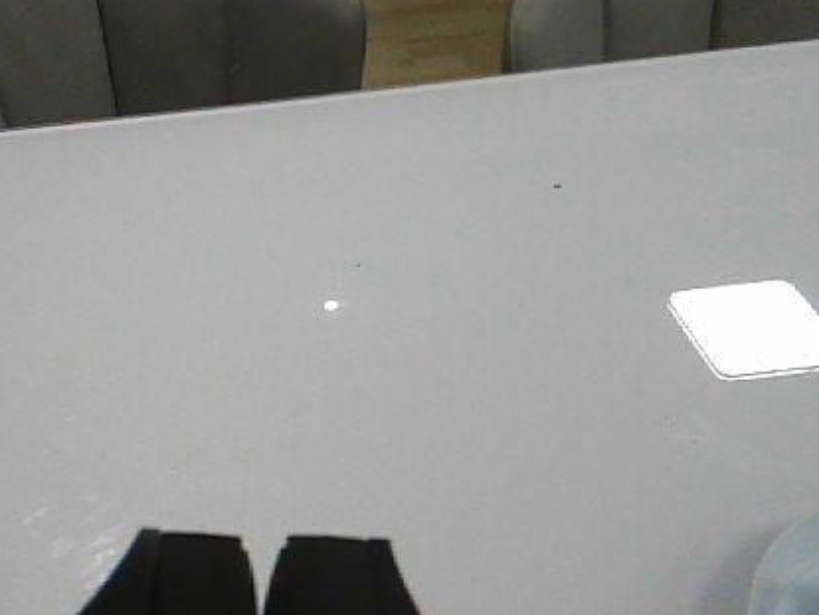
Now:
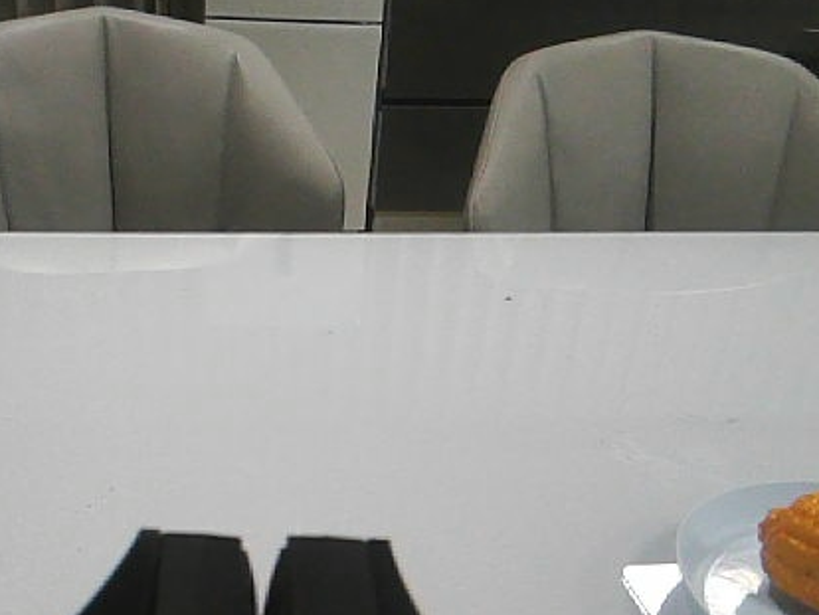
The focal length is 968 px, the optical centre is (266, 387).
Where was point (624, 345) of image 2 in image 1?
[688, 254]
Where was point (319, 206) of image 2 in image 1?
[337, 41]
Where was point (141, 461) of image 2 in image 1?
[166, 491]
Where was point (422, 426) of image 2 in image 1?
[465, 409]
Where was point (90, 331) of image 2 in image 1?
[97, 287]
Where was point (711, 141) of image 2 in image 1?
out of view
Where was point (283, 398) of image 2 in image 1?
[312, 377]
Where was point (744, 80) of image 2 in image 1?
out of view
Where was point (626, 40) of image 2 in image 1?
out of view
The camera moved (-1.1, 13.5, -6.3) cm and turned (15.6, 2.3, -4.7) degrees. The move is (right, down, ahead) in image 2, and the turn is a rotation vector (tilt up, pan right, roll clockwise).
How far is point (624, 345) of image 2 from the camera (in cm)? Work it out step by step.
Match in image 1: (688, 254)
Lens distortion: small
With the camera's turn undone = (688, 254) rotated by (-15.6, -2.3, 4.7) degrees = (643, 552)
Disparity in y = 552 - 345 = 207 px
Pixels from centre = 552 - 387 = 165 px
Depth = (focal length · move down - pixels from centre · move ahead) / disparity = (968 · 13.5 - 165 · (-6.3)) / 207 = (13068 - (-1039.5)) / 207 = 14107.5 / 207 = 68.2 cm
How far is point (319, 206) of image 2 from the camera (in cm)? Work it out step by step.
Match in image 1: (337, 41)
Lens distortion: small
With the camera's turn undone = (337, 41) rotated by (-15.6, -2.3, 4.7) degrees = (311, 323)
Disparity in y = 323 - 206 = 117 px
Pixels from centre = 323 - 387 = -64 px
Depth = (focal length · move down - pixels from centre · move ahead) / disparity = (968 · 13.5 - (-64) · (-6.3)) / 117 = (13068 - 403.2) / 117 = 12664.8 / 117 = 108.2 cm
